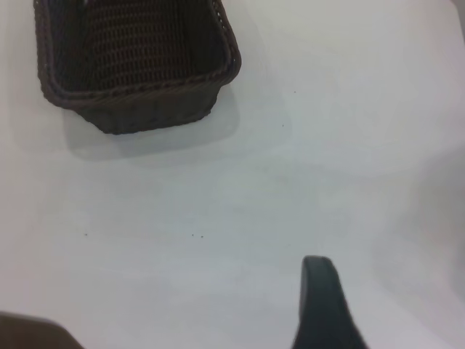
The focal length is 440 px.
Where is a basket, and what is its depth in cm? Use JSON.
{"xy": [136, 65], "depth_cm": 53.7}
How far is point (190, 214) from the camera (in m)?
0.469
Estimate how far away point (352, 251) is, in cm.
46.0
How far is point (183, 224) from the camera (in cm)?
46.2
